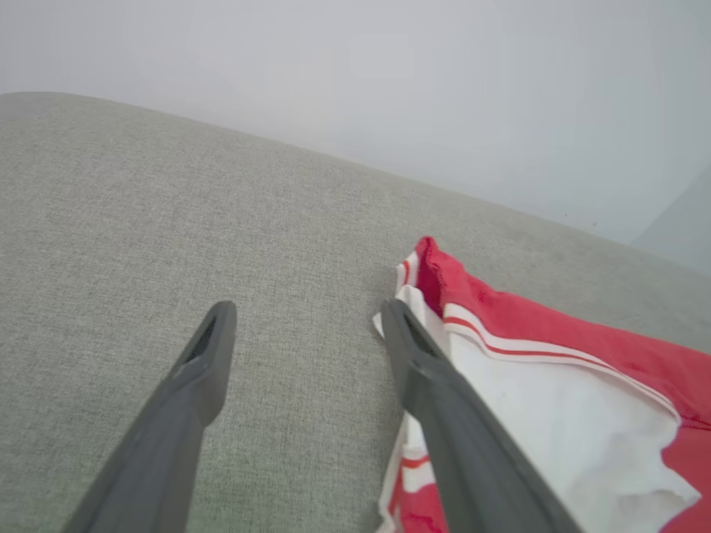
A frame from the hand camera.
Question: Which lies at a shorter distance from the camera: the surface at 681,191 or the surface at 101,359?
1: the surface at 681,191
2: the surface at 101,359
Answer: 2

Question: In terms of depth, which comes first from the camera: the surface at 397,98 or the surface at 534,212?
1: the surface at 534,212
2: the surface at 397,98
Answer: 2

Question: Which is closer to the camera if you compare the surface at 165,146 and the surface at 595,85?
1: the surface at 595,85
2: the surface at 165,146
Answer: 2

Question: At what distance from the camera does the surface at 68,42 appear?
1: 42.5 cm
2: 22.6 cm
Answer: 1

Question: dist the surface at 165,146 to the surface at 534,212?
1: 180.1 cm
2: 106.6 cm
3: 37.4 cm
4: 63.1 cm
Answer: 4

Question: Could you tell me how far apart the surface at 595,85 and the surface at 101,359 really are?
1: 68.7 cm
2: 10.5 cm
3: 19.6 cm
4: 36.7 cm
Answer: 1

